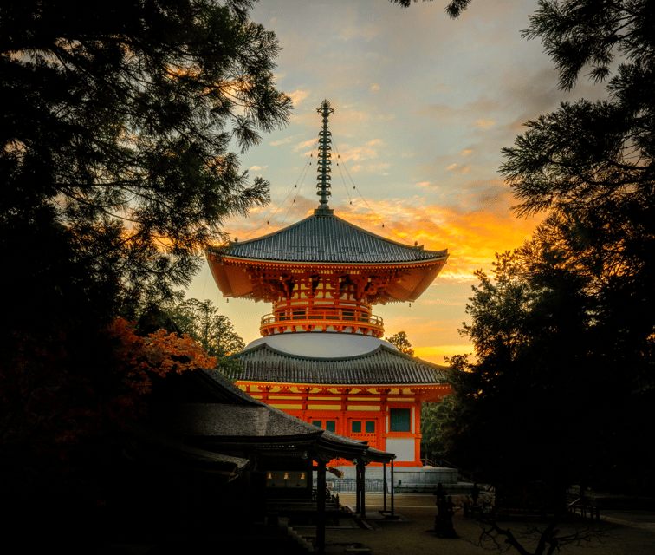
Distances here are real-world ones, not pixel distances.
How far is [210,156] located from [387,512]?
50.3ft

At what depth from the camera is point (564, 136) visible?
20.6ft

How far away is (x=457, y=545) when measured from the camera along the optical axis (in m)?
13.4

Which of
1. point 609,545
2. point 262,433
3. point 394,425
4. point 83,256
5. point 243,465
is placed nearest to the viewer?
point 83,256

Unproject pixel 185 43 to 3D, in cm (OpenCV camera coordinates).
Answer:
(-150, -247, 609)

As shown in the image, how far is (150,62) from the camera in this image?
6215mm

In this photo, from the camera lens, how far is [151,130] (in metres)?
6.55

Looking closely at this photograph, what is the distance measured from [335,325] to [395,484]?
8.06m

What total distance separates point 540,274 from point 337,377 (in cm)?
1584

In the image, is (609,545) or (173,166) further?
(609,545)

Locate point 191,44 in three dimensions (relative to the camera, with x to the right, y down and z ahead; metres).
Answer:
(-1.45, -2.47, 6.11)

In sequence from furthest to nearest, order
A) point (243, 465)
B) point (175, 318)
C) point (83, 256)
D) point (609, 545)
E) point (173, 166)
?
point (175, 318) → point (609, 545) → point (243, 465) → point (173, 166) → point (83, 256)

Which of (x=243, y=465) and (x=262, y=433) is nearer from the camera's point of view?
(x=243, y=465)

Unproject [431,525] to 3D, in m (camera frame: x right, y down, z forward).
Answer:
(2.99, 7.17, 16.62)

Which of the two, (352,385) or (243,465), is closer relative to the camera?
(243,465)

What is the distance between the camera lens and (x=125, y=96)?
251 inches

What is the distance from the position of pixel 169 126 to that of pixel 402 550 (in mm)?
10547

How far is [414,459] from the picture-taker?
87.0ft

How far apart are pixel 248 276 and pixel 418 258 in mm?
8905

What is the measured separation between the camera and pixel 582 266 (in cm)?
867

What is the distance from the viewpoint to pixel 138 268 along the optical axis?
245 inches

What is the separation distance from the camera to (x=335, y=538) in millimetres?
14023

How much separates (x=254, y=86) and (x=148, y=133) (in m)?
1.35
